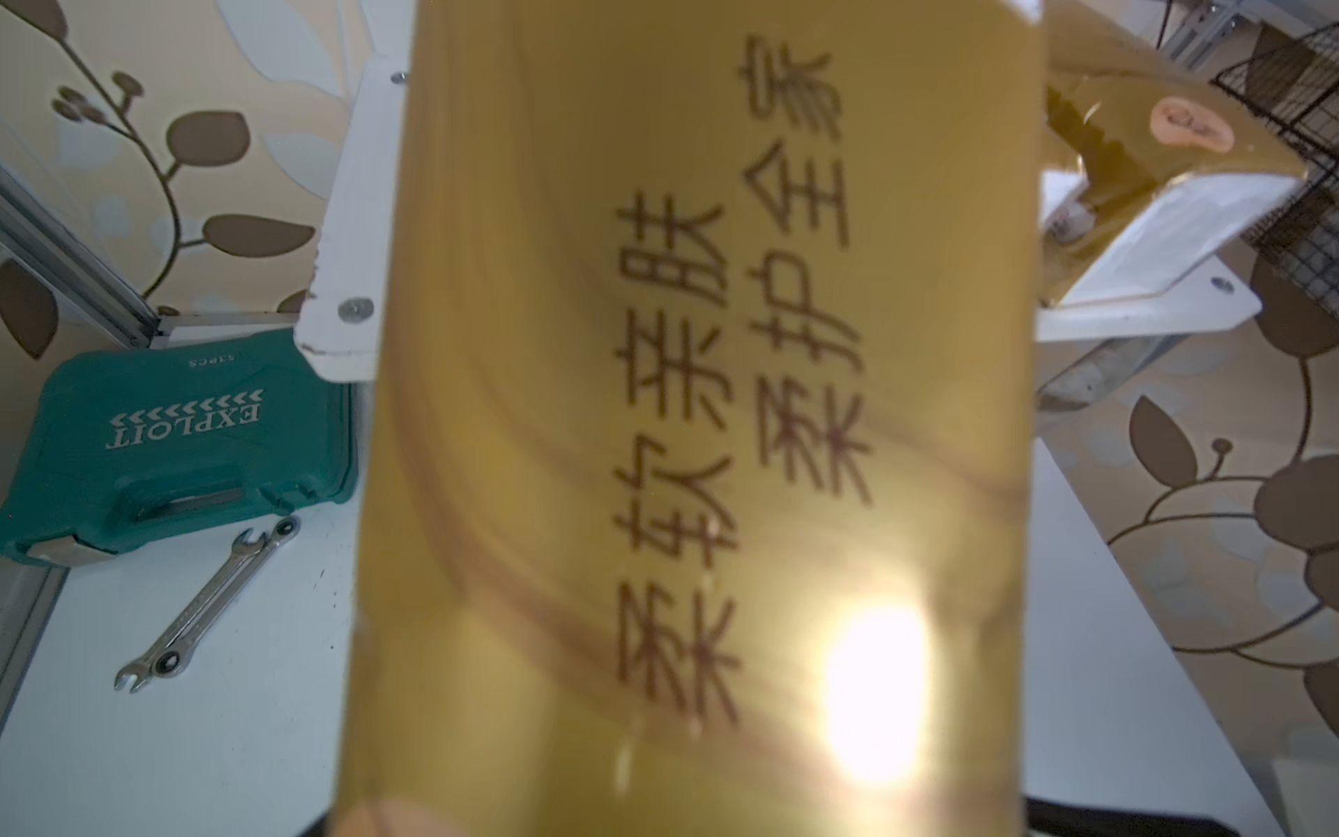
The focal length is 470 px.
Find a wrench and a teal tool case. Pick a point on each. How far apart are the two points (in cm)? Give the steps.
Wrench: at (178, 652), depth ≈ 39.1 cm
Teal tool case: at (183, 440), depth ≈ 42.8 cm
Offset in the image plane ≈ 16.8 cm
Depth offset = 42.8 - 39.1 = 3.7 cm
Straight-line distance = sqrt(offset in the image plane^2 + depth offset^2) = sqrt(16.8^2 + 3.7^2) = 17.2 cm
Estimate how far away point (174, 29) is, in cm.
36.7
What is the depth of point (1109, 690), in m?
0.498
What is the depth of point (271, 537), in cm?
44.7
